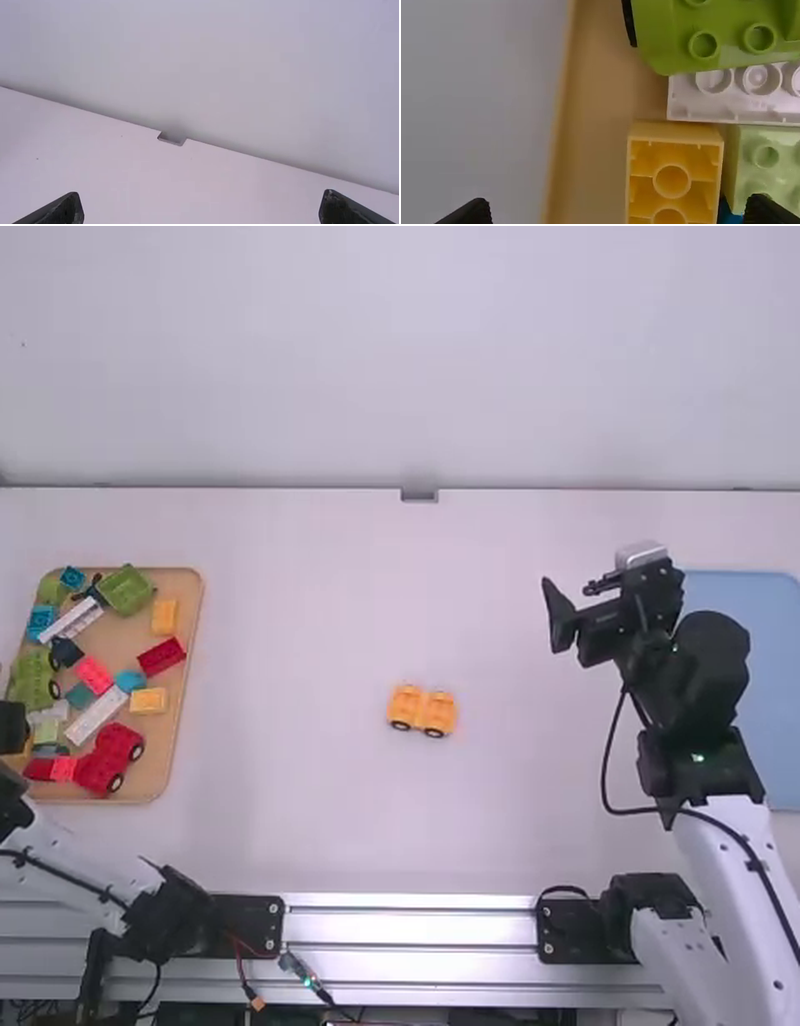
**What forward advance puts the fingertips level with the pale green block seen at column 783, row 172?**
22 mm

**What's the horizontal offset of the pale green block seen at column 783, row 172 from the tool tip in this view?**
right: 61 mm

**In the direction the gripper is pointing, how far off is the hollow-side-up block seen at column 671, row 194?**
20 mm

